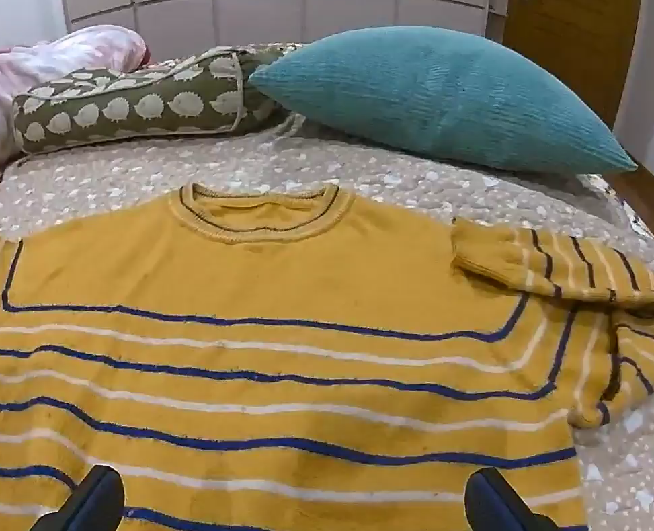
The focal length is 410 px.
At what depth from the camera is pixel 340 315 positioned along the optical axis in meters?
0.245

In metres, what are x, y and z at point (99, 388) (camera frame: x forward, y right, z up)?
(0.192, -0.123, -0.063)

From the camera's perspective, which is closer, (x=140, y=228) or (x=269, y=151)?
(x=140, y=228)

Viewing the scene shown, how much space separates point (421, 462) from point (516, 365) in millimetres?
87

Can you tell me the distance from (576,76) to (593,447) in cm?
301.5

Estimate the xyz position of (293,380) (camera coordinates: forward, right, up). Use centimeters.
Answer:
(20.1, -1.7, -5.8)

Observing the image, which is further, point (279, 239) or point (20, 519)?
point (279, 239)

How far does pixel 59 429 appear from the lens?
158 mm

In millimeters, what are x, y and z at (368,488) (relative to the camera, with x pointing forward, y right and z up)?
(155, 19, -93)

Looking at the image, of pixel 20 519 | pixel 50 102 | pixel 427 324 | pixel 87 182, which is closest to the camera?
pixel 20 519

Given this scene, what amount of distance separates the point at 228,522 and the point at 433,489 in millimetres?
90

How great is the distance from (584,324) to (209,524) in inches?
10.26

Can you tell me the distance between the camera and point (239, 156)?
0.449 m

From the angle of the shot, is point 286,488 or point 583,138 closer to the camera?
point 286,488

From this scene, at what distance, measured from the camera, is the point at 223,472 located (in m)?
0.160

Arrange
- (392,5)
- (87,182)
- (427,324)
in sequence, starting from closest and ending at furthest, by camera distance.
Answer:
(427,324)
(87,182)
(392,5)

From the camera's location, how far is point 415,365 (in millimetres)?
213

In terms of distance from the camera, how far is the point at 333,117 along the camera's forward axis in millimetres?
437

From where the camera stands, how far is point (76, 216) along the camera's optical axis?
1.193ft

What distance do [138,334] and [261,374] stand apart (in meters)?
0.085

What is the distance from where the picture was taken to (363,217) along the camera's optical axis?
325mm

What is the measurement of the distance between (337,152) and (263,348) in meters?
0.269

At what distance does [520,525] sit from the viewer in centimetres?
7.2
